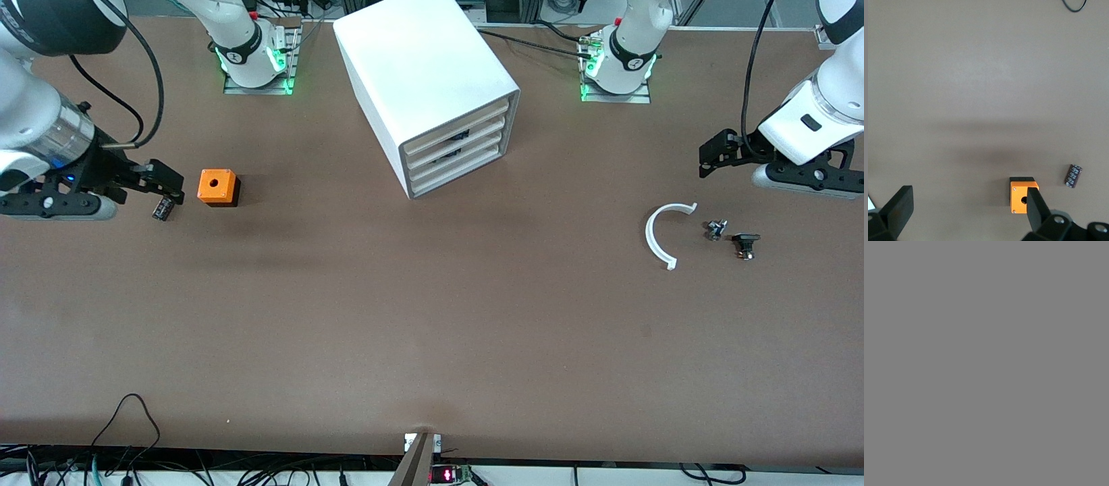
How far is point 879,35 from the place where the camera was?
0.519 meters

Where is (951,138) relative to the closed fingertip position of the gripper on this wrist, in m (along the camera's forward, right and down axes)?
(0.397, -0.091, -0.009)

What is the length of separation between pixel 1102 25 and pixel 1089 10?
0.177 ft

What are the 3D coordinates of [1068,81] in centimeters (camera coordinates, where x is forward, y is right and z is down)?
(53.9, 22.1, -10.8)

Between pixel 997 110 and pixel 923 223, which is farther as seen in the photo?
pixel 923 223

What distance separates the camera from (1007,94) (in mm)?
543

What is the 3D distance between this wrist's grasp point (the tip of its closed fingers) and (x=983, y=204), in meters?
0.469

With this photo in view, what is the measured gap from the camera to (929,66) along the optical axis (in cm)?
53.2

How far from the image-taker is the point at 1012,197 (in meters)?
0.520

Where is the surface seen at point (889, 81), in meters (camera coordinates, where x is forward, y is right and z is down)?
(0.537, -0.277, -0.111)

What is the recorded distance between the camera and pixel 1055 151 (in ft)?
1.860

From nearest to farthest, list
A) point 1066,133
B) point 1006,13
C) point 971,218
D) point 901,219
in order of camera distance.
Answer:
point 901,219 < point 1006,13 < point 1066,133 < point 971,218

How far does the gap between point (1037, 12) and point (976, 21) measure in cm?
16.3

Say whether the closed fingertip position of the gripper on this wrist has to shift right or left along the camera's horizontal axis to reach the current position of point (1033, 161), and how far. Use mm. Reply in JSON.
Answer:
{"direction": "right", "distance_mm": 144}

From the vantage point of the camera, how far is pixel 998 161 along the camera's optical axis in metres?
0.570

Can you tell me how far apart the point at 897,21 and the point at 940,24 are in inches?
4.56

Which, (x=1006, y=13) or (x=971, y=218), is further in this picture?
(x=971, y=218)

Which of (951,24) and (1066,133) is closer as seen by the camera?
(951,24)

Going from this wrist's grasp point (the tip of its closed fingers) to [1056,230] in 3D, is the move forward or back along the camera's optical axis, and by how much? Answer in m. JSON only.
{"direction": "back", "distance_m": 0.066}

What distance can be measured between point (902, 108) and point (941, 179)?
0.235 metres

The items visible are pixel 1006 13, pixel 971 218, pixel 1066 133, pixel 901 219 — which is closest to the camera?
pixel 901 219

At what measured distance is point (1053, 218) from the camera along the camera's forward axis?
107mm

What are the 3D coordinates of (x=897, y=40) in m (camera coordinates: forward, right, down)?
(0.522, -0.247, -0.217)

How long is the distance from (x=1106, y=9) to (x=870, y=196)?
2.811 feet

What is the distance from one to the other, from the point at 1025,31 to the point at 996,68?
4.82 inches

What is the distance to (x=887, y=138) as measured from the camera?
0.559m

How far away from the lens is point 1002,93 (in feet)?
1.781
